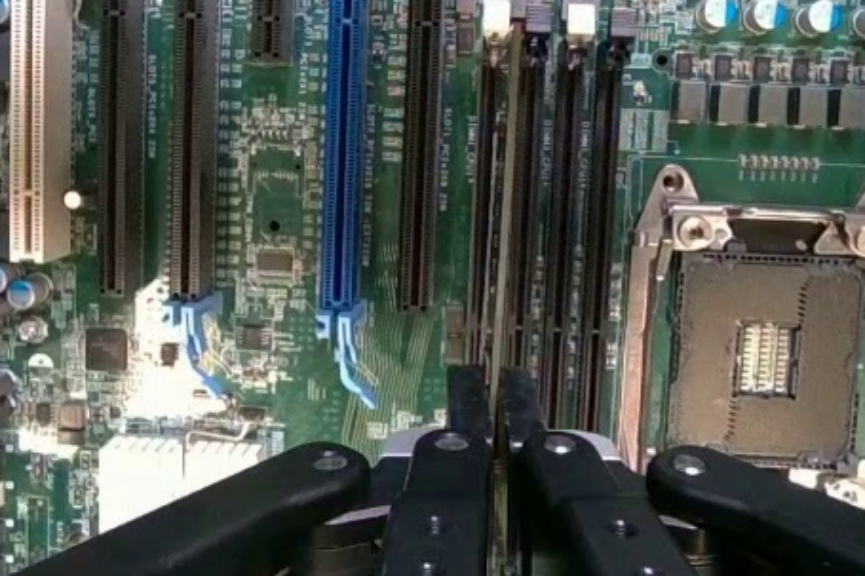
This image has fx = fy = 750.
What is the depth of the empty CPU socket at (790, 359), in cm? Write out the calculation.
Actual size ≈ 4.8 cm
Edges: (680, 352), (856, 364)
Size in pixels = √((856 - 680)² + (364 - 352)²) = 176 px
Distance = focal length × actual size / size in pixels = 750 × 4.8 / 176 = 20.5 cm
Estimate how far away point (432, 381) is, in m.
0.21
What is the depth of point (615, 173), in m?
0.20
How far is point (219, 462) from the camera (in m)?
0.20
